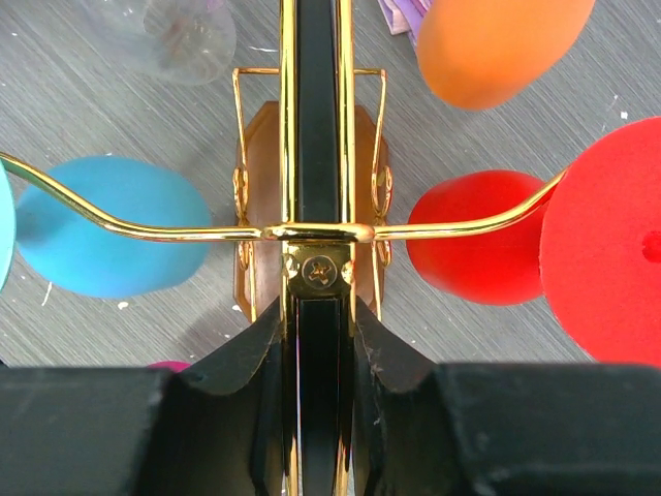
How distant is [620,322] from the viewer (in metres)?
0.11

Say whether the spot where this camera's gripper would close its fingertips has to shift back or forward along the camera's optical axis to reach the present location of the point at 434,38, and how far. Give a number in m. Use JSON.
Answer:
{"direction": "forward", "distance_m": 0.072}

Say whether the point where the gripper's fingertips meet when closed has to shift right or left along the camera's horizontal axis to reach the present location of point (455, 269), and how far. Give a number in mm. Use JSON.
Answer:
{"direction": "right", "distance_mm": 69}

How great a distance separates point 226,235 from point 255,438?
0.07 meters

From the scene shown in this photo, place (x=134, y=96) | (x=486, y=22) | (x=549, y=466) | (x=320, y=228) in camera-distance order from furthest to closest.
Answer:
(x=134, y=96)
(x=486, y=22)
(x=320, y=228)
(x=549, y=466)

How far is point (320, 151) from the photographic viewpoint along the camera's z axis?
0.11m

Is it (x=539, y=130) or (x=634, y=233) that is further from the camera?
(x=539, y=130)

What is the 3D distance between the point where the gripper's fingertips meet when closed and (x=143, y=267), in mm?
123

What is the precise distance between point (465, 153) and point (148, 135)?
298 mm

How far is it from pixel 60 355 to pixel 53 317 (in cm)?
3.6

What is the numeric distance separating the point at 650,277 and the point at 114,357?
40.3cm

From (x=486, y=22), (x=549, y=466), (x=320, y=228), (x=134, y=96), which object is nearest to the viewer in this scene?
(x=549, y=466)

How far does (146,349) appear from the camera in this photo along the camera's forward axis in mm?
379

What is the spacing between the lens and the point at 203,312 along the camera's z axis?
38.1 centimetres

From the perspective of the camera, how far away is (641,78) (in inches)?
15.57

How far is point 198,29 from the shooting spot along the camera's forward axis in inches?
14.52

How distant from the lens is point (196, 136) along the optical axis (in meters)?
0.37

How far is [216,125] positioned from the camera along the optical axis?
0.37 m

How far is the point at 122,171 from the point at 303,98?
166mm

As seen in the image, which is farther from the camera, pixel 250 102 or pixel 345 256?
pixel 250 102

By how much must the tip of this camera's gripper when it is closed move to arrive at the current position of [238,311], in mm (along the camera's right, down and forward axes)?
(-80, 38, 233)

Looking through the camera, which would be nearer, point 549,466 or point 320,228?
point 549,466

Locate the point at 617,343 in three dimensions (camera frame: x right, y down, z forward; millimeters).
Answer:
(81, 25, 112)

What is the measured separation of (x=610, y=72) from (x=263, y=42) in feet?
1.11

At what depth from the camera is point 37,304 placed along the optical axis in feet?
1.22

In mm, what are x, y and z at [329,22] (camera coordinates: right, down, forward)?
(1, -66, 115)

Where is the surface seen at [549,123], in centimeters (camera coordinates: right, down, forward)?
(21.9, -12.6, 39.2)
